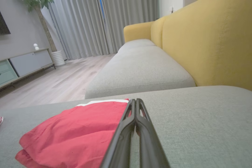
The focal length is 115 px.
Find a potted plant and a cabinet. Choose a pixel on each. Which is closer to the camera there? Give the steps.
Potted plant: pixel (58, 58), depth ~ 278.8 cm
Cabinet: pixel (29, 62), depth ~ 202.9 cm
Compare the depths: 202.9 < 278.8
Closer: cabinet
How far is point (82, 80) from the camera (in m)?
1.71
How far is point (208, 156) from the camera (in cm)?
17.4
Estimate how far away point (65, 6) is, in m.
2.94
